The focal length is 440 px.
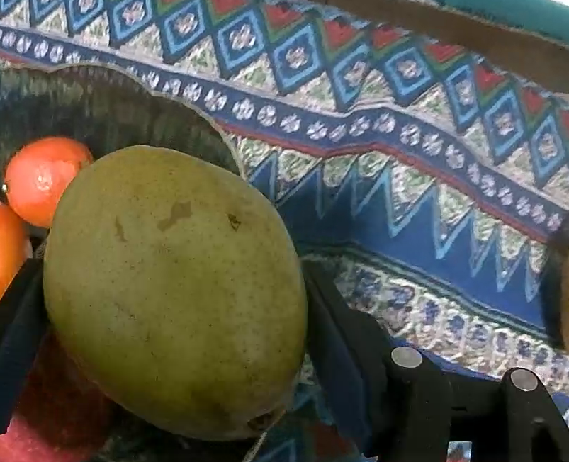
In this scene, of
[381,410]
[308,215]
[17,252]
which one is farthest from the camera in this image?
[308,215]

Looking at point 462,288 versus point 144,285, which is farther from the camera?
point 462,288

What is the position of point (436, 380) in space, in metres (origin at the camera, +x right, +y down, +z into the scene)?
(0.030, 0.029, 0.077)

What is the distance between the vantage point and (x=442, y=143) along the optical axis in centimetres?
20.7

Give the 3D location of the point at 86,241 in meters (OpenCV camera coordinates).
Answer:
(-0.041, 0.003, 0.086)

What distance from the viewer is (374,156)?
20.0 cm

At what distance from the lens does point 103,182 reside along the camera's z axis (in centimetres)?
9.2

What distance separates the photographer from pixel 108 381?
3.48 inches

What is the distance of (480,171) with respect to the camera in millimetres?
218

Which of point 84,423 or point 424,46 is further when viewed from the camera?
point 424,46

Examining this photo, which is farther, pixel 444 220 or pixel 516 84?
pixel 516 84

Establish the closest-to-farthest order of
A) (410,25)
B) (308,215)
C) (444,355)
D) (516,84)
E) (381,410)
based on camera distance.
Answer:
(381,410) < (444,355) < (308,215) < (516,84) < (410,25)

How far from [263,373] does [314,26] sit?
0.211 metres

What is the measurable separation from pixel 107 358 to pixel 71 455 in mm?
79

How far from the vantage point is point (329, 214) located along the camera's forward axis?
0.203m

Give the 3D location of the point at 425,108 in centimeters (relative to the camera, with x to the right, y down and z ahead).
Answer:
(7.4, -5.8, 20.8)

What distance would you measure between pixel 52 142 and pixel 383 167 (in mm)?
156

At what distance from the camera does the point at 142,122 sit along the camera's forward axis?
0.187 m

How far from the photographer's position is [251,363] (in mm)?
86

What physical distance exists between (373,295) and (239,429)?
10.3 centimetres

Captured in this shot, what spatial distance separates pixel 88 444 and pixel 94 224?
9.7cm

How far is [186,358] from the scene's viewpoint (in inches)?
3.21

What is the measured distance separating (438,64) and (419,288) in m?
0.120
